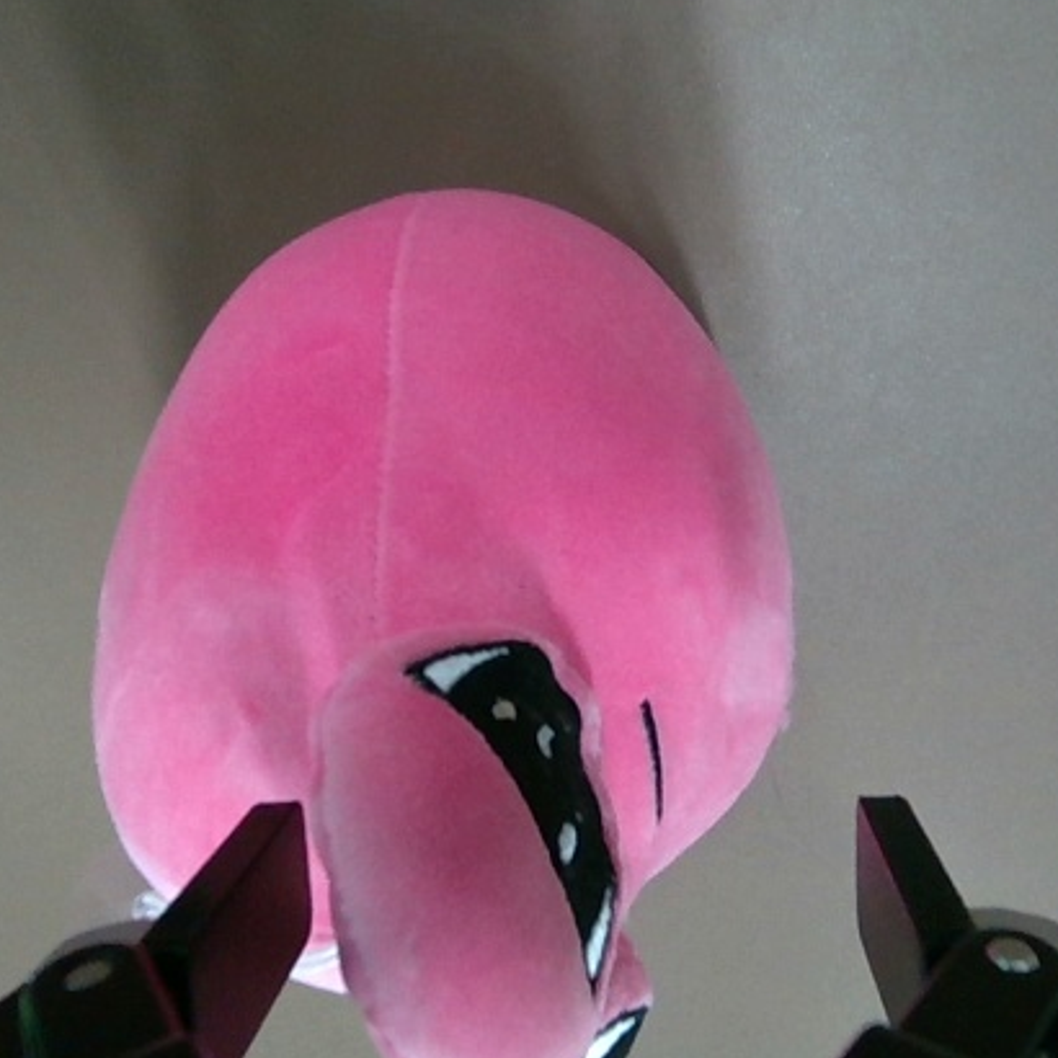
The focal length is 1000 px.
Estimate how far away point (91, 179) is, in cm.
26.1
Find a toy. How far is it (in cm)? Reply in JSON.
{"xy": [450, 558], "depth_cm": 15.5}
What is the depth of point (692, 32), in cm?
24.6
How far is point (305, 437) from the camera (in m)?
0.166
